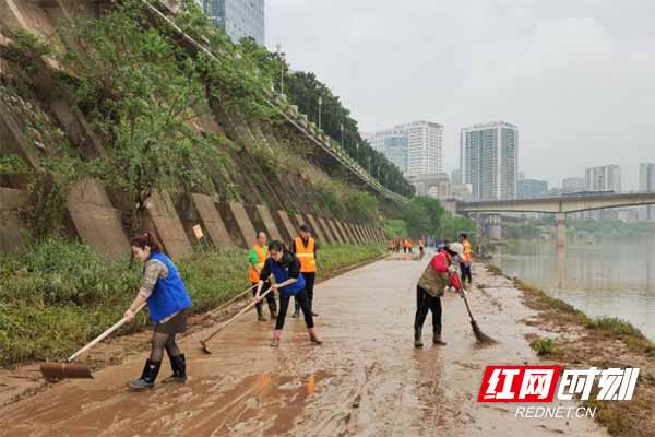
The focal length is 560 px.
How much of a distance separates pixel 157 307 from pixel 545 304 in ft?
38.7

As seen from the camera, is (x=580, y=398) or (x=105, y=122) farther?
(x=105, y=122)

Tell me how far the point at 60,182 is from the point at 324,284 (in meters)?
11.0

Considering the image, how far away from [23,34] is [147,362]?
10.6m

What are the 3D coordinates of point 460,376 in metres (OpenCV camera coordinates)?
(1.60, 1.91, 6.83)

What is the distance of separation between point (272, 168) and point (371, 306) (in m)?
18.6

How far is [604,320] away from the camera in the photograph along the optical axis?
11.2 metres

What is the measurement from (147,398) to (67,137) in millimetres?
10019

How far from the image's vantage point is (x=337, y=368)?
23.7 feet

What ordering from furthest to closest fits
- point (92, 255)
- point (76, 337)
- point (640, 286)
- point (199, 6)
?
point (640, 286) → point (199, 6) → point (92, 255) → point (76, 337)

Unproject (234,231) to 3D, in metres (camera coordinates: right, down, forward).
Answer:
(-3.49, 0.47, 21.12)

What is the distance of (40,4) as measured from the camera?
56.0 feet

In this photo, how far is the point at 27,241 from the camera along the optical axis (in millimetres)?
10422

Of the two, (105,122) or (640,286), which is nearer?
(105,122)

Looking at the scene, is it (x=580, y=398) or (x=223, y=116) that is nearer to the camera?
(x=580, y=398)

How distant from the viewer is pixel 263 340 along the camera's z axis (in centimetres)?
916

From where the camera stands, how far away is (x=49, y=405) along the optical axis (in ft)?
18.2

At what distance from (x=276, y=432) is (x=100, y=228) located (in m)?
8.98

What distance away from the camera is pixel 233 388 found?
245 inches

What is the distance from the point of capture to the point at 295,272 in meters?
8.45

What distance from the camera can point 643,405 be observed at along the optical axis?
18.5 feet

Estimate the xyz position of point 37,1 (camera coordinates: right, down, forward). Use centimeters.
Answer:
(-873, -653, 1702)

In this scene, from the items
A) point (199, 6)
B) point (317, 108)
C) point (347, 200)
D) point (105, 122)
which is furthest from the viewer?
point (317, 108)
